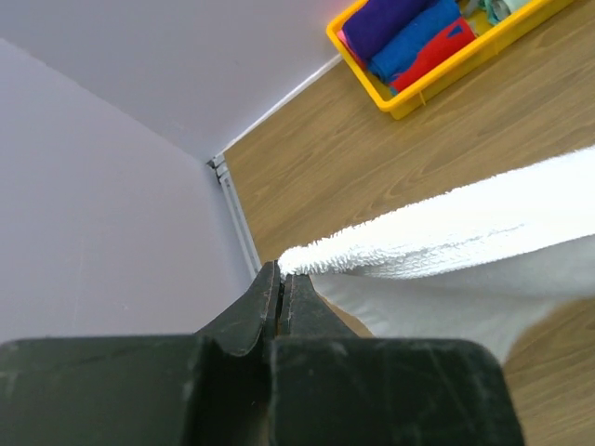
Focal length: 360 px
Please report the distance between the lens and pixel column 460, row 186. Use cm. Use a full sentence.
Judging by eye, pixel column 460, row 186 is 52.3 centimetres from the camera.

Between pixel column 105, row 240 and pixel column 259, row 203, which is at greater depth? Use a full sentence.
Out of pixel column 105, row 240 and pixel column 259, row 203, the one further from the camera is pixel column 259, row 203.

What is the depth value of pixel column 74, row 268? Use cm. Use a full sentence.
Judging by eye, pixel column 74, row 268 is 39.3 centimetres from the camera.

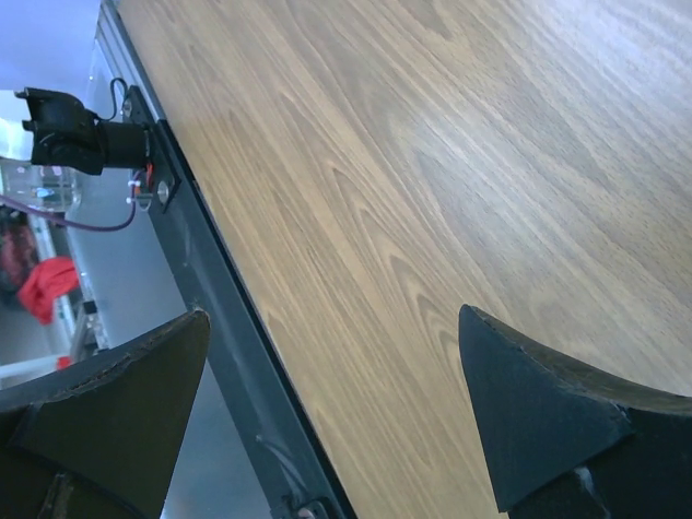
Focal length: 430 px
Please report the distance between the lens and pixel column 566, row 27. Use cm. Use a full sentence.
Judging by eye, pixel column 566, row 27 is 21.8 centimetres from the camera.

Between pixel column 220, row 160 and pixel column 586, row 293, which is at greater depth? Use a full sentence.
Out of pixel column 220, row 160 and pixel column 586, row 293, the one further from the camera is pixel column 220, row 160.

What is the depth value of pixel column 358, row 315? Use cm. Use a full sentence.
Judging by eye, pixel column 358, row 315 is 34.9 centimetres from the camera.

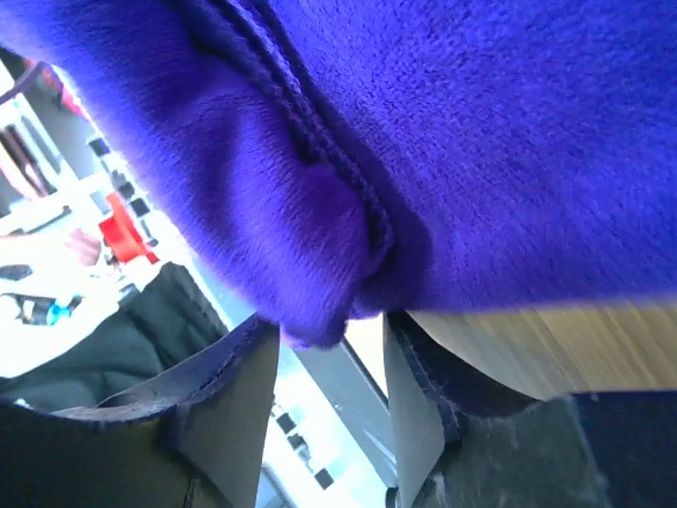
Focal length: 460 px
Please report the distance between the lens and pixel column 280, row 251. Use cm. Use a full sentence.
Judging by eye, pixel column 280, row 251 is 10.1 centimetres from the camera.

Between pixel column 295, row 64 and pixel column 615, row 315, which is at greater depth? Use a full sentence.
Out of pixel column 295, row 64 and pixel column 615, row 315, the one further from the camera is pixel column 295, row 64.

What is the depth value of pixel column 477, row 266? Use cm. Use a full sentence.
Judging by eye, pixel column 477, row 266 is 9.5 centimetres from the camera.

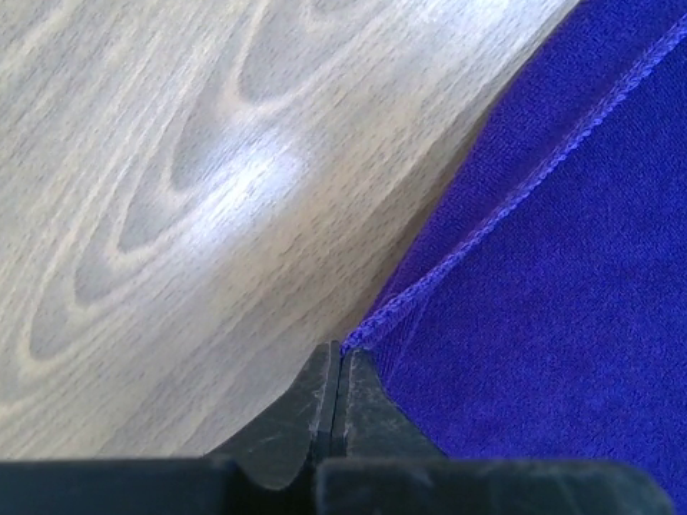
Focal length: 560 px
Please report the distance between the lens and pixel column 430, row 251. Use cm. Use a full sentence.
Judging by eye, pixel column 430, row 251 is 17.7 centimetres from the camera.

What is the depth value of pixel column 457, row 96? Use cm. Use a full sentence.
Judging by eye, pixel column 457, row 96 is 17.6 centimetres from the camera.

